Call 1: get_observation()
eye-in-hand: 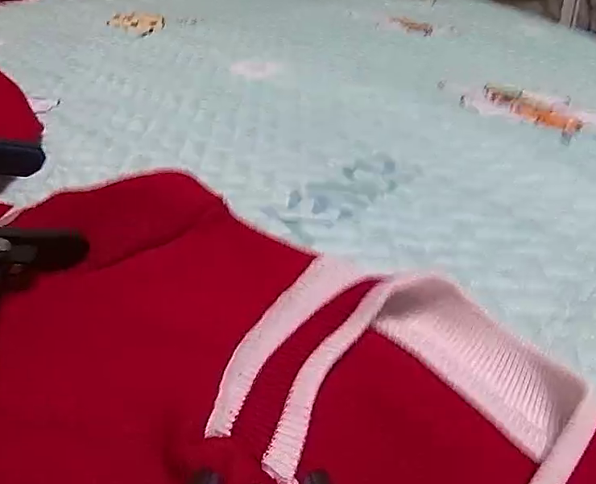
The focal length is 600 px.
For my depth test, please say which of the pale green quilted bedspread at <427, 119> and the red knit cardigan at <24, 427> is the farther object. The pale green quilted bedspread
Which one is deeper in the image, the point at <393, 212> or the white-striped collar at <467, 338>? The point at <393, 212>
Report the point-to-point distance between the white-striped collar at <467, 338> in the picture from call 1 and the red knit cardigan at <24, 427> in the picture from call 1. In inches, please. 6.3 inches
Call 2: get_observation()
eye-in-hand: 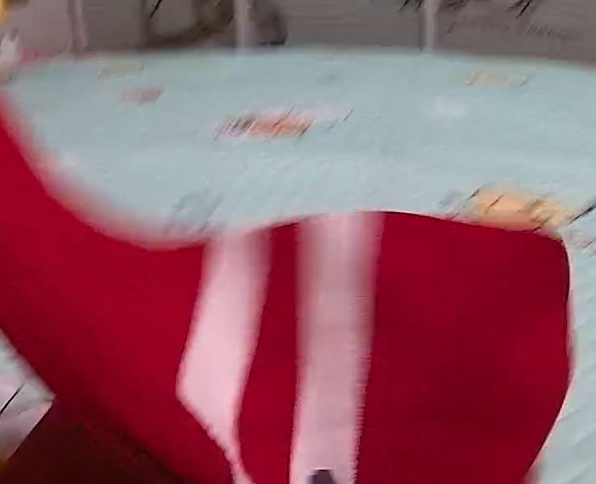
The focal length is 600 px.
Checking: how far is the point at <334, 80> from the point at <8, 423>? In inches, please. 31.6 inches
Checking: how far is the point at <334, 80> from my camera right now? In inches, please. 37.5 inches
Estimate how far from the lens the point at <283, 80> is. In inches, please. 37.7 inches
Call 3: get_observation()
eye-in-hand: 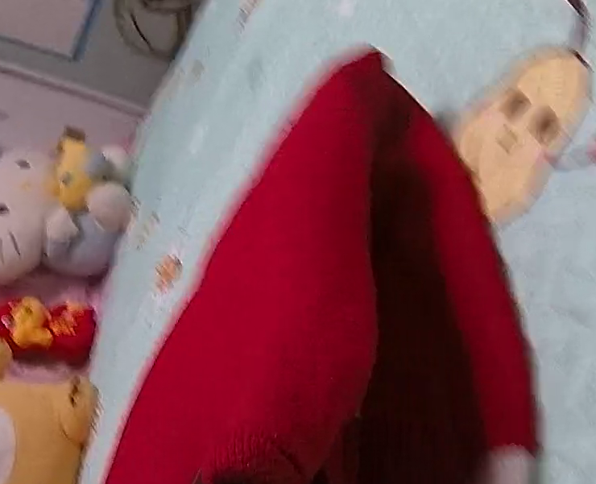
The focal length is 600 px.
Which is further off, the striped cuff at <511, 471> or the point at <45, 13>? The point at <45, 13>
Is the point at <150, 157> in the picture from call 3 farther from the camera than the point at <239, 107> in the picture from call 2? Yes
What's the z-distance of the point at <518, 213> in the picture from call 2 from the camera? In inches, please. 18.3 inches
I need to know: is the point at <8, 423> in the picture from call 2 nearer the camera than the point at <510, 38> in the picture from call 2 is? Yes
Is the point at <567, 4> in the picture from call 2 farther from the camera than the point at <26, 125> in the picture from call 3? No
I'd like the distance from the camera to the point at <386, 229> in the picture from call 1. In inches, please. 12.0 inches
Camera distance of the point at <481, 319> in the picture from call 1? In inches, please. 9.0 inches
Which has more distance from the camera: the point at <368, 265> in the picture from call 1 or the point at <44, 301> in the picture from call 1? The point at <368, 265> in the picture from call 1
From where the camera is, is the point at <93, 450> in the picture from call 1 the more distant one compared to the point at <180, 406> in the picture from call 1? No
